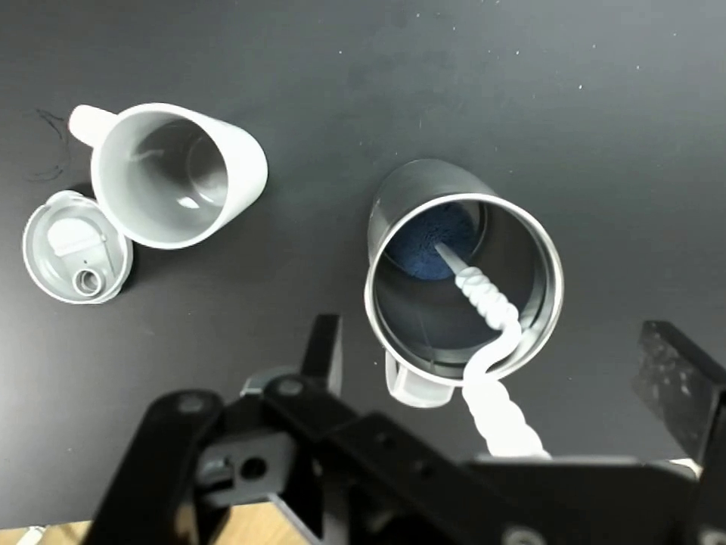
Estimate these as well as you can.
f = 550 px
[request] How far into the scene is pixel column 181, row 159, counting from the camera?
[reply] 440 millimetres
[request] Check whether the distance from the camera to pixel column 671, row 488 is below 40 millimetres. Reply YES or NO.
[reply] NO
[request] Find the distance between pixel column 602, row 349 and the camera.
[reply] 479 millimetres
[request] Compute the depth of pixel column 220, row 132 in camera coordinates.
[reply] 341 millimetres
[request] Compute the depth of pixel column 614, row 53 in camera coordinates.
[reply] 420 millimetres
